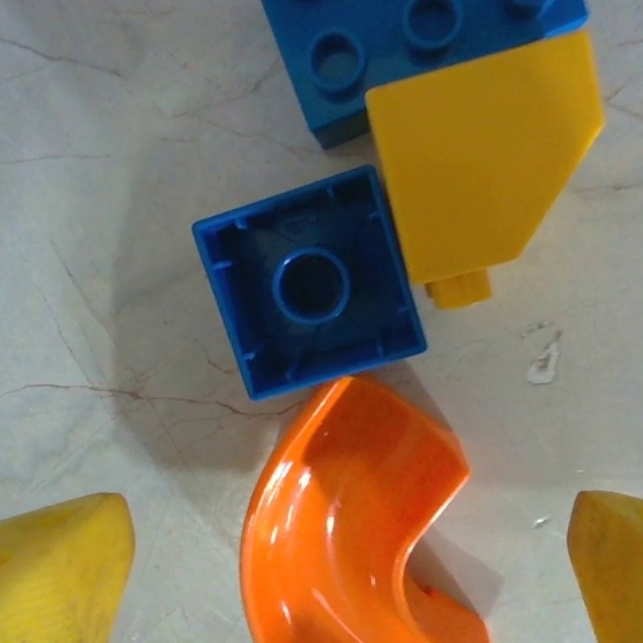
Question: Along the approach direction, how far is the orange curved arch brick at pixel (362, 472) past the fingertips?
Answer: That'd be 0.011 meters.

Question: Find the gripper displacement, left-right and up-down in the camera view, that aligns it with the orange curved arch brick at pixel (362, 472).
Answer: That's 0.003 meters to the right and 0.002 meters up.

